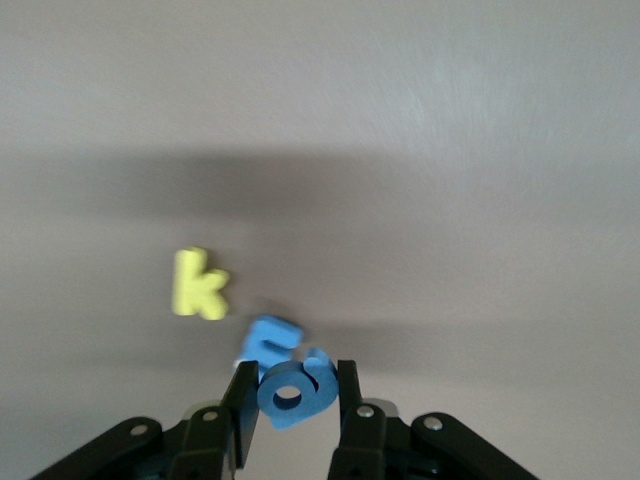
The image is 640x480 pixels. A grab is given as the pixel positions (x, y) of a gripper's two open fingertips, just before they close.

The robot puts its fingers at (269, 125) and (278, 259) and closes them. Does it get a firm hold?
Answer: No

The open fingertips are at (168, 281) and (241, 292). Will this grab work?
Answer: Yes

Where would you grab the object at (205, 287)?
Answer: [[160, 278], [249, 285]]

